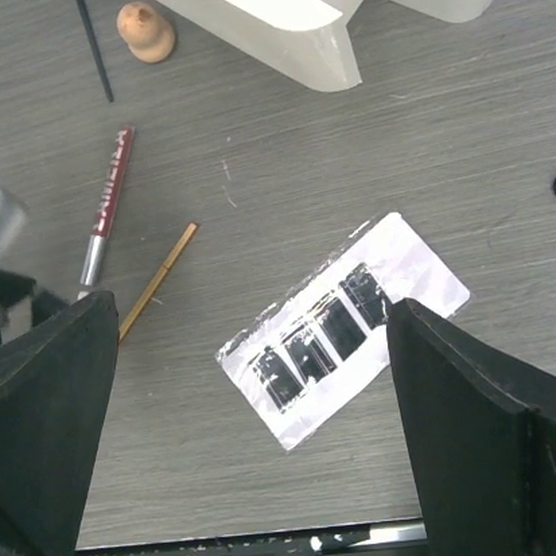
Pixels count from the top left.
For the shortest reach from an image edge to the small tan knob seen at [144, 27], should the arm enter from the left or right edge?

Left.

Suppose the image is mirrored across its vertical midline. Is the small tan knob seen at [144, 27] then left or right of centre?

Right.

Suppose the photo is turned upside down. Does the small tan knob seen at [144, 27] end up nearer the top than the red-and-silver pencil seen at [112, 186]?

No.

